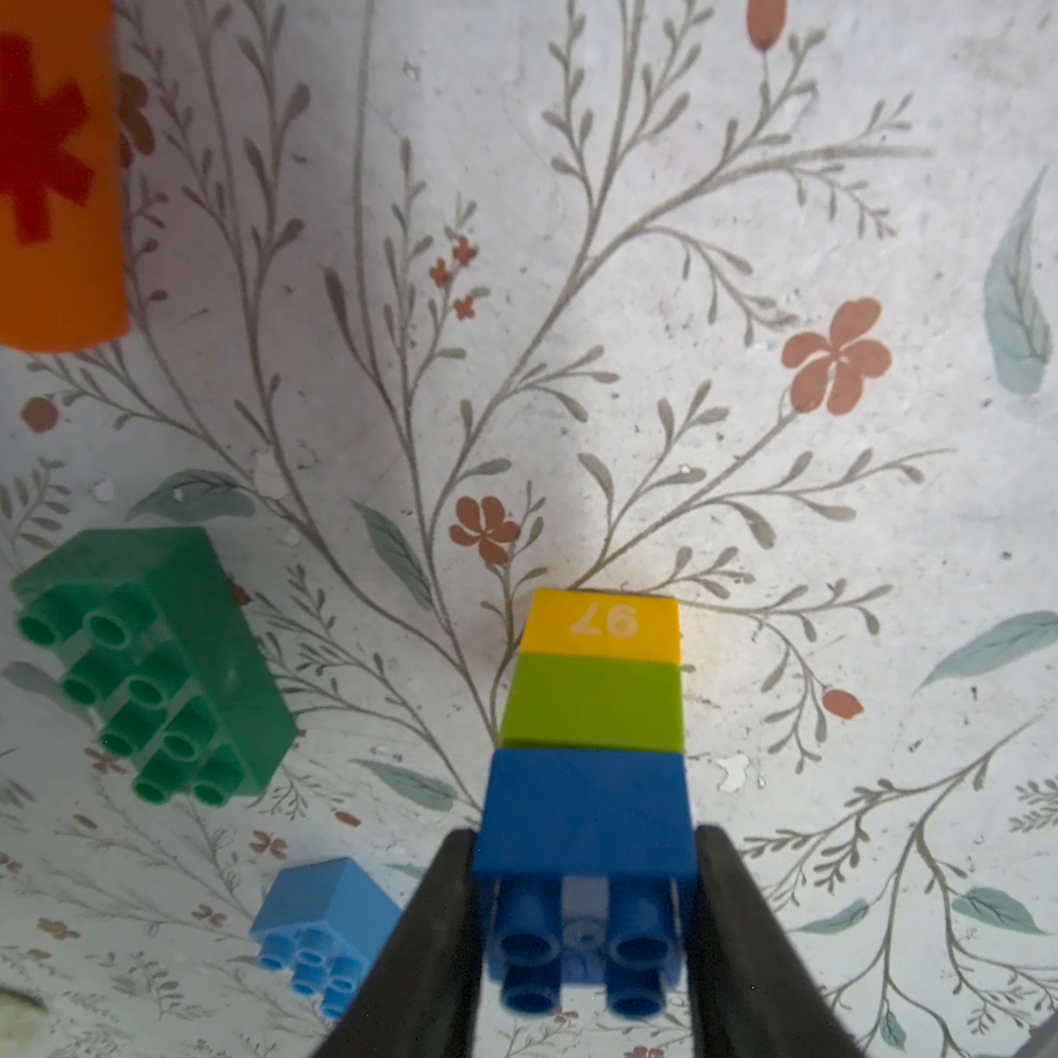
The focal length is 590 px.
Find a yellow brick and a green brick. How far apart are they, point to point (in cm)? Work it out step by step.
Yellow brick: pixel (579, 622), depth ≈ 11.8 cm
Green brick: pixel (126, 600), depth ≈ 11.7 cm
Gap across the image ≈ 8.9 cm
Depth gap = 11.8 - 11.7 = 0.1 cm
Straight-line distance = √(gap across the image² + depth gap²) = √(8.9² + 0.1²) = 8.9 cm
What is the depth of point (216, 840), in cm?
18.8
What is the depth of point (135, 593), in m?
0.116
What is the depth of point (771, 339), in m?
0.097
